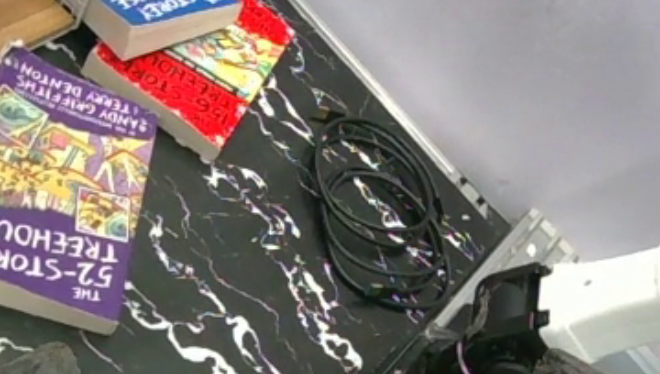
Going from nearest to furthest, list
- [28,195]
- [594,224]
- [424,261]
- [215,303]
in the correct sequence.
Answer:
[28,195] < [215,303] < [424,261] < [594,224]

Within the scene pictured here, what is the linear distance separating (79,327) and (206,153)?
204mm

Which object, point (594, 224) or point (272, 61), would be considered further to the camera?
point (594, 224)

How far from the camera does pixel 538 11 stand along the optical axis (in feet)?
2.62

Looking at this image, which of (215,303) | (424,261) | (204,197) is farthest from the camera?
(424,261)

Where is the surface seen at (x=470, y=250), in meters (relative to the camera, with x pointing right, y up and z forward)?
(0.143, -0.066, 0.810)

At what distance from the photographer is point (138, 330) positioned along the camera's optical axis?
0.56 metres

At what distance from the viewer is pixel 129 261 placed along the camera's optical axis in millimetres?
563

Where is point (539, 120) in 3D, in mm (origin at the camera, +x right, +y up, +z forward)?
(220, 69, 845)

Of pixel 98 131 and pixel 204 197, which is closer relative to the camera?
pixel 98 131

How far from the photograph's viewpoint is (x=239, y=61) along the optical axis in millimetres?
746

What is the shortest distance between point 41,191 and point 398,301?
32.4 centimetres

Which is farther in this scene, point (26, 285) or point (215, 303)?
point (215, 303)

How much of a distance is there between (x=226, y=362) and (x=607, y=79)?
46.8cm

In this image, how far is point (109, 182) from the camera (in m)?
0.59

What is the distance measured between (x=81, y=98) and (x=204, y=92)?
11.7cm

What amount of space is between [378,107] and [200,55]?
0.728 ft

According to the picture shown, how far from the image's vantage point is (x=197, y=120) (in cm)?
67.6

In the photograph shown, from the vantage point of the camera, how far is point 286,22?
2.810 feet

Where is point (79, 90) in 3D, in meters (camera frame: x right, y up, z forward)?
(-0.195, 0.074, 0.622)

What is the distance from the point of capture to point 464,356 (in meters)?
0.59

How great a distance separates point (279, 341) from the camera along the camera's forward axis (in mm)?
620

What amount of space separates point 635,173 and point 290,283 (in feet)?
1.27
